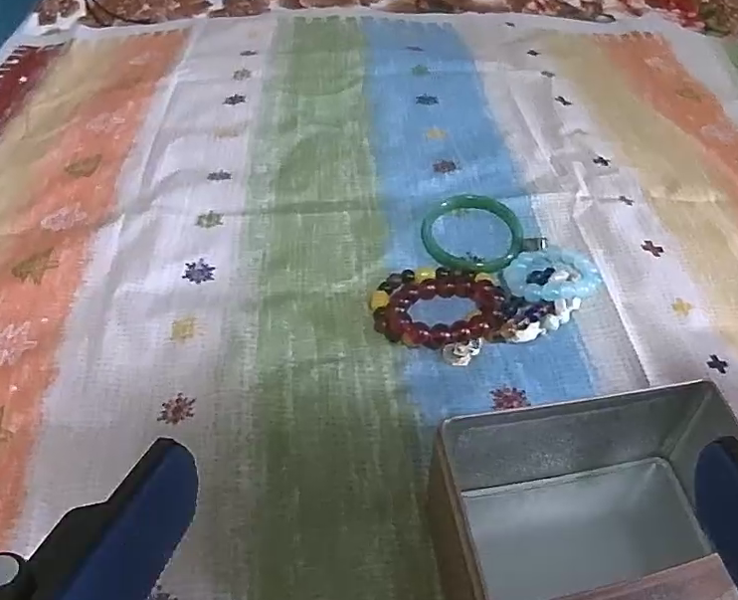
point (x=452, y=360) depth = 0.36 m.
point (x=31, y=537) observed depth = 0.26 m.
point (x=290, y=334) distance to camera = 0.37 m.
